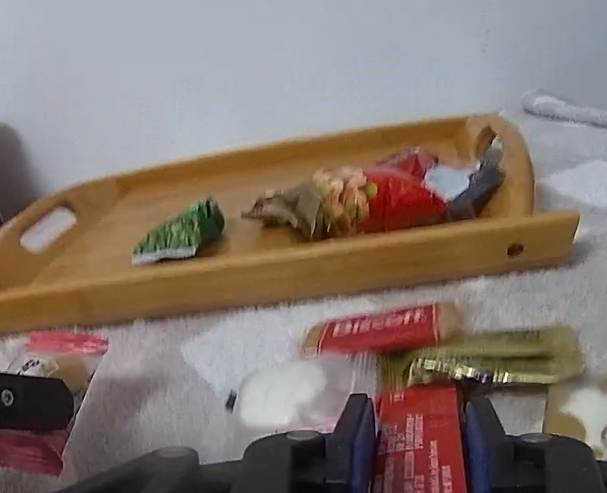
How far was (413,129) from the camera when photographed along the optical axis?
0.49m

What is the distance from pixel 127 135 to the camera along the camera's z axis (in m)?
0.81

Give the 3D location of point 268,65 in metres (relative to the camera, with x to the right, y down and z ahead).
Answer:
(-0.051, -0.231, 0.746)

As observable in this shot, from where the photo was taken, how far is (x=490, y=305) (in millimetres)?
253

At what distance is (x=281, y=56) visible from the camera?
739 millimetres

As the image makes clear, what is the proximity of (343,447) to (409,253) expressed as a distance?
0.18 metres

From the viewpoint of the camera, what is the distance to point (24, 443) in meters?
0.19

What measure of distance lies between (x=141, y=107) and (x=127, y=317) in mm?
544

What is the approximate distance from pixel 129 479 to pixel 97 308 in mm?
242

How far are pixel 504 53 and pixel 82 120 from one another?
583mm

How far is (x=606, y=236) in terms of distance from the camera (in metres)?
0.29

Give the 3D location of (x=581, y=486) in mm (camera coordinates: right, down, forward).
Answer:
(37, 34, 71)

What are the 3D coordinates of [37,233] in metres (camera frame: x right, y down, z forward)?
(-0.217, -0.011, 0.449)

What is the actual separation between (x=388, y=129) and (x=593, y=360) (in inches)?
12.86

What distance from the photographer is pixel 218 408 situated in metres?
0.24

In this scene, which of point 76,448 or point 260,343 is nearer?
point 76,448

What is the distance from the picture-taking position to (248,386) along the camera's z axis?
222 mm

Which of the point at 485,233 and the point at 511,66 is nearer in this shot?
the point at 485,233

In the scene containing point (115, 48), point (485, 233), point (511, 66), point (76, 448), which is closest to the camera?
point (76, 448)

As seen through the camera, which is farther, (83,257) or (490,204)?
(83,257)

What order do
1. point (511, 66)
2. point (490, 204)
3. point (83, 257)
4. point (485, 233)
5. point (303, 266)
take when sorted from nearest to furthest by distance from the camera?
point (485, 233) → point (303, 266) → point (490, 204) → point (83, 257) → point (511, 66)

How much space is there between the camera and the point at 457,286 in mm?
273

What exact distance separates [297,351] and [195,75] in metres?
0.59
